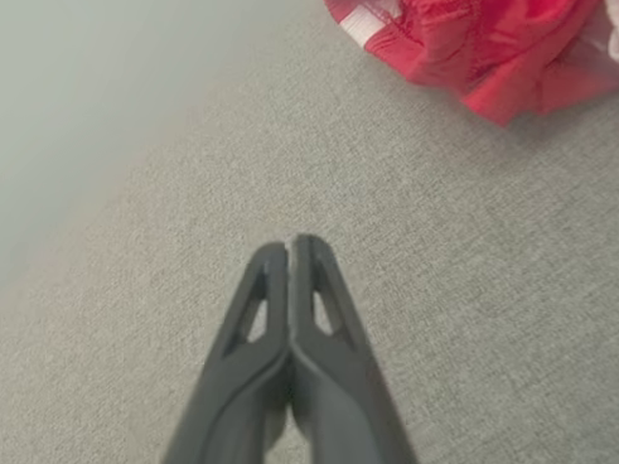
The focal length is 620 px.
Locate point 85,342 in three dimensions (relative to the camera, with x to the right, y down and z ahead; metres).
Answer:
(-0.127, 0.062, 0.356)

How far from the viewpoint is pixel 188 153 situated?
37.6 centimetres

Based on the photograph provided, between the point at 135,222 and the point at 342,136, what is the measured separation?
168mm

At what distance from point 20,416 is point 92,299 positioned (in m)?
0.080

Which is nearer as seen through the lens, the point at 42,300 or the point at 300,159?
the point at 300,159

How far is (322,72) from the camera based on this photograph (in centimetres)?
30.7

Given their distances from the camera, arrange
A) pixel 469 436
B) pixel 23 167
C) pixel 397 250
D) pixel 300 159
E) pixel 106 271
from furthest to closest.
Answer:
1. pixel 23 167
2. pixel 106 271
3. pixel 300 159
4. pixel 397 250
5. pixel 469 436

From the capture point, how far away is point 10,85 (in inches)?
28.65

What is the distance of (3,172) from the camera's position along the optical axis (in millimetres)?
801

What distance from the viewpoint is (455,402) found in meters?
0.184

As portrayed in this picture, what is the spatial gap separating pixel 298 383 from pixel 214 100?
350 mm

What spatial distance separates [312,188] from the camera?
0.877ft

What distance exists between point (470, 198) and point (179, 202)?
0.190 meters

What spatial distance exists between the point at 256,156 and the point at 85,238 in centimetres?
18.1

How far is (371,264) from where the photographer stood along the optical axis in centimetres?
22.5

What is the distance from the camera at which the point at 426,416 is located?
18.7 centimetres

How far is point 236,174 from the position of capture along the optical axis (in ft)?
1.051

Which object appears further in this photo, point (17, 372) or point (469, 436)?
point (17, 372)

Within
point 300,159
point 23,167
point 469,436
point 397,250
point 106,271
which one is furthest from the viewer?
point 23,167

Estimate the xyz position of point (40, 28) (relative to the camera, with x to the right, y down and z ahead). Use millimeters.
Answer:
(-317, -238, 692)

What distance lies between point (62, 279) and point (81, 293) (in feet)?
0.161

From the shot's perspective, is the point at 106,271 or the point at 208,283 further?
the point at 106,271

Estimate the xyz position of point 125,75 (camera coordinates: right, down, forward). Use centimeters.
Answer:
(-23.0, -19.5, 74.7)
